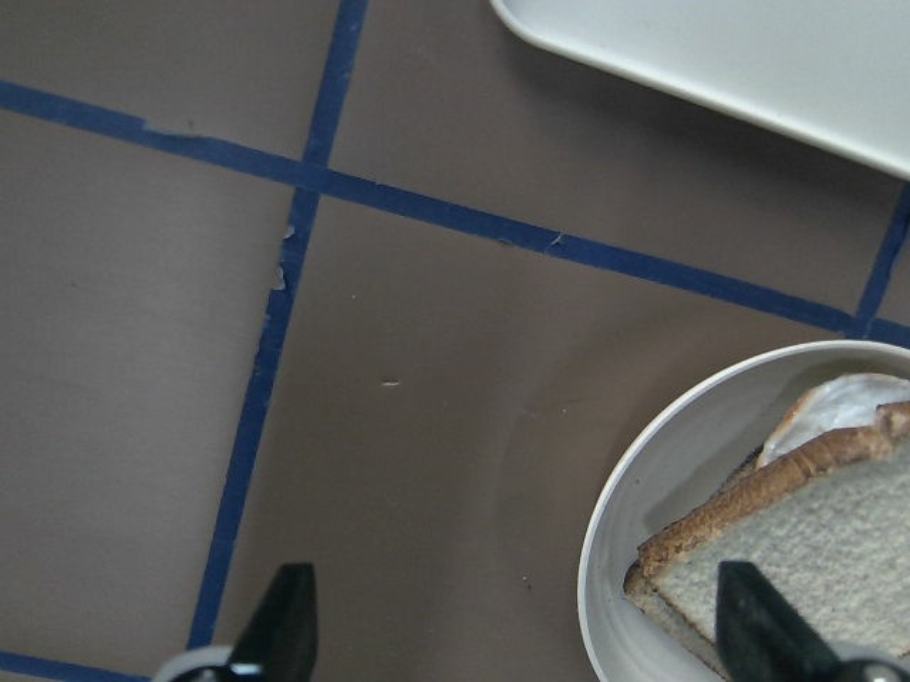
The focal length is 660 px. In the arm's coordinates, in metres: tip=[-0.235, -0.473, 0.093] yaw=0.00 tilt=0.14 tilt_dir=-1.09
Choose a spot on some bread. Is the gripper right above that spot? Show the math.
Bread: at (819, 517)
Where the gripper would land: (471, 422)
Gap right in the image: about 0.133 m
Gap up in the image: about -0.033 m
Image right, in the arm's axes = (cos(yaw), sin(yaw)) = (cos(0.00), sin(0.00)) = (1.000, 0.000)
Image up, in the arm's axes = (-sin(yaw), cos(yaw)) = (0.000, 1.000)
Move = gap right * image right + gap up * image up = 0.133 * (1.000, 0.000) + (-0.033) * (0.000, 1.000) = (0.133, -0.033) m
Target = tip + move = (-0.235, -0.473) + (0.133, -0.033) = (-0.102, -0.506) m
Length of the move = sqrt(0.133^2 + (-0.033)^2) = 0.137 m
Lined up (within 0.02 m)? 0.137 >= 0.02, so no
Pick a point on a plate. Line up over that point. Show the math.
Plate: at (697, 441)
Where the gripper would land: (471, 422)
Gap right in the image: about 0.093 m
Gap up in the image: about -0.010 m
Image right, in the arm's axes = (cos(yaw), sin(yaw)) = (cos(0.00), sin(0.00)) = (1.000, 0.000)
Image up, in the arm's axes = (-sin(yaw), cos(yaw)) = (0.000, 1.000)
Move = gap right * image right + gap up * image up = 0.093 * (1.000, 0.000) + (-0.010) * (0.000, 1.000) = (0.093, -0.010) m
Target = tip + move = (-0.235, -0.473) + (0.093, -0.010) = (-0.142, -0.483) m
Length of the move = sqrt(0.093^2 + (-0.010)^2) = 0.094 m
Already lined up (within 0.02 m)? 0.094 >= 0.02, so no
